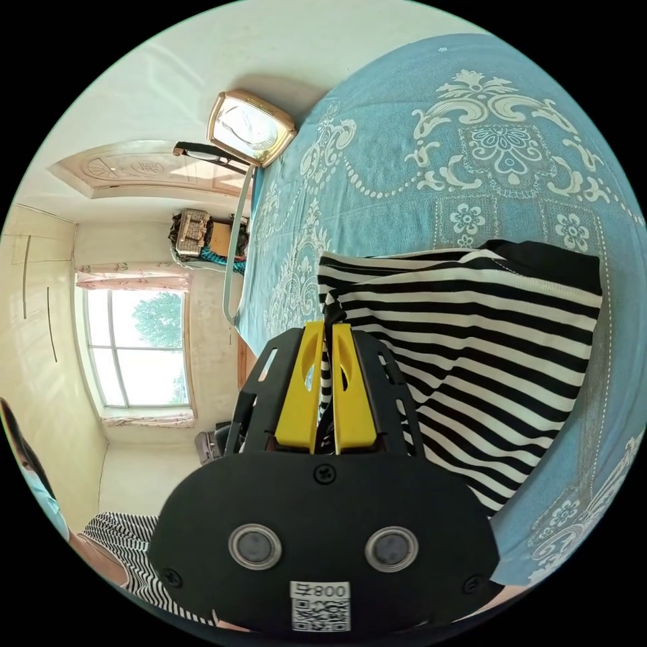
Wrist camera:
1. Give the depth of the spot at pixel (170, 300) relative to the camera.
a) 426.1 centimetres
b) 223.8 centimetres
b
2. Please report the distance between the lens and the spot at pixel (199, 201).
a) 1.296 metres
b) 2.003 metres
a
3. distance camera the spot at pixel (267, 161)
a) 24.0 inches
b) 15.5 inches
a
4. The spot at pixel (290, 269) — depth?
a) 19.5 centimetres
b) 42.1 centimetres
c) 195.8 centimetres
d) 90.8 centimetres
b
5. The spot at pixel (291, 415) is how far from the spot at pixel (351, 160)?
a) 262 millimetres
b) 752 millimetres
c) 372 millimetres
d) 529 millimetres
c
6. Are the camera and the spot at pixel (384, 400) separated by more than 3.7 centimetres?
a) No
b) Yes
b
